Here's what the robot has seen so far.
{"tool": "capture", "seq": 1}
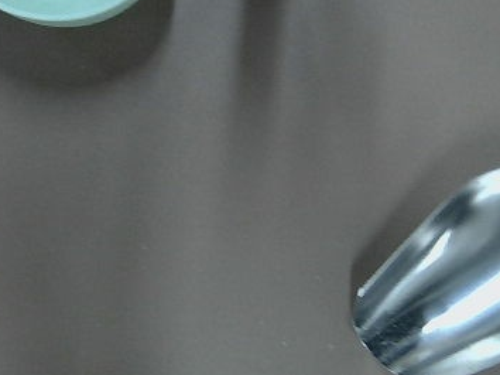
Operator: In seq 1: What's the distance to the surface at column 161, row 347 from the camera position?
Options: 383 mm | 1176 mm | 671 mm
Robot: 383 mm
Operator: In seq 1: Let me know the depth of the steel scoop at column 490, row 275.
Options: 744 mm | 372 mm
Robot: 372 mm
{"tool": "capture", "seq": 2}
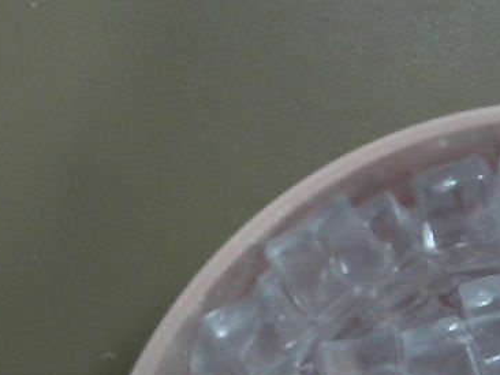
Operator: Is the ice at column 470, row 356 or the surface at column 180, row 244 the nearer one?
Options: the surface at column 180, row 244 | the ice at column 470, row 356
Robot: the ice at column 470, row 356
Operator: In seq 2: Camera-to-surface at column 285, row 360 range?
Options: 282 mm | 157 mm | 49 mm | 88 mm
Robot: 157 mm
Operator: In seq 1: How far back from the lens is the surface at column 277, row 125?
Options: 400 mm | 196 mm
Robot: 400 mm
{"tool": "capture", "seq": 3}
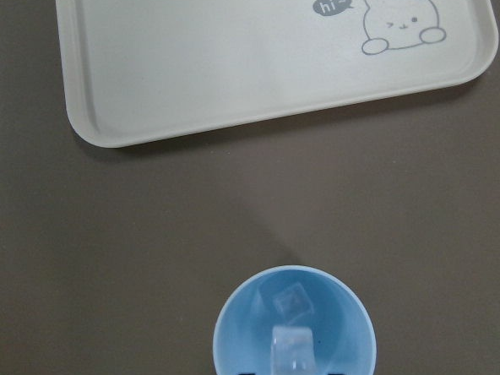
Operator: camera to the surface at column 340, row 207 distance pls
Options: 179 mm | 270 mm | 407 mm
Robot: 270 mm
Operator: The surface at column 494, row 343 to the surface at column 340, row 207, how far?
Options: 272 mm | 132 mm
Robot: 132 mm
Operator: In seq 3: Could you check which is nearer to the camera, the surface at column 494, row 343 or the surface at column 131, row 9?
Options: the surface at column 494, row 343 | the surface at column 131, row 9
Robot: the surface at column 494, row 343
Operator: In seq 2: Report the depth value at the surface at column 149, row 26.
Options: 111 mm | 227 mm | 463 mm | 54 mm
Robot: 227 mm
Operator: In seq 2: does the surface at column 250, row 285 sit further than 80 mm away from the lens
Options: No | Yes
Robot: Yes
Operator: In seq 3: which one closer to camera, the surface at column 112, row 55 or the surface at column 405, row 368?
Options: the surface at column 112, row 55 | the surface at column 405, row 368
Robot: the surface at column 405, row 368
